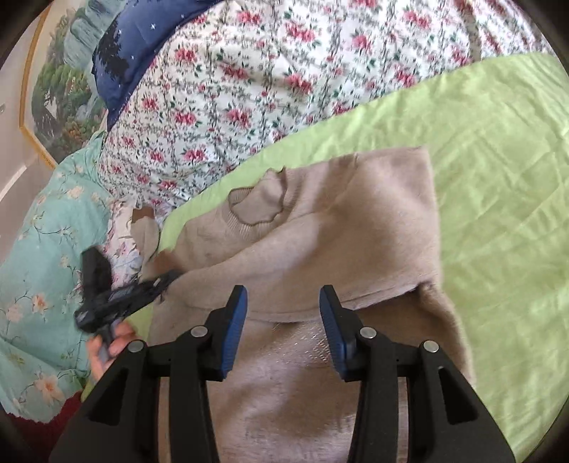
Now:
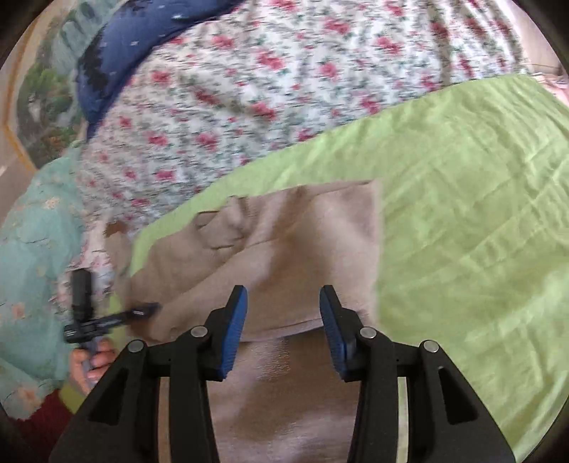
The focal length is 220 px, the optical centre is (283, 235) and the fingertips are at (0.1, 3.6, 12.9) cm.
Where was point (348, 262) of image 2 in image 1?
[410, 227]
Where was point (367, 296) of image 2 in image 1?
[433, 264]
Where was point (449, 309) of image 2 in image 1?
[511, 279]
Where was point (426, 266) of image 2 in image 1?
[485, 235]
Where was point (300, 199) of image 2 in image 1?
[345, 169]
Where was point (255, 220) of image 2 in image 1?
[296, 192]
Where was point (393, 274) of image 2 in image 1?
[452, 244]
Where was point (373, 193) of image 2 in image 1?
[425, 158]
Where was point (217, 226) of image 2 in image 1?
[253, 201]
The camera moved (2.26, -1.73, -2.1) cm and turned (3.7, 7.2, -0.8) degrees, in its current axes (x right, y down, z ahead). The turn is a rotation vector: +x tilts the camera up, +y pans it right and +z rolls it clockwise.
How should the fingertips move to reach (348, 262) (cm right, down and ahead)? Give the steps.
Match in image 1: (410, 227)
Lens distortion: too large to triangulate
Depth by eye ≈ 18.1 cm
Right of the camera ≈ 5.6 cm
Down from the camera ≈ 2.3 cm
From the fingertips = (right, down, depth) − fingertips = (5.6, 2.3, 18.1) − (0.1, 3.6, 12.9) = (5.5, -1.3, 5.2) cm
Between the fingers? no
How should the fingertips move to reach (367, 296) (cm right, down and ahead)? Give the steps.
Match in image 1: (433, 264)
Lens distortion: too large to triangulate
Depth by eye ≈ 15.9 cm
Right of the camera ≈ 6.7 cm
Down from the camera ≈ 4.8 cm
From the fingertips = (right, down, depth) − fingertips = (6.7, 4.8, 15.9) − (0.1, 3.6, 12.9) = (6.6, 1.2, 3.0) cm
Between the fingers? no
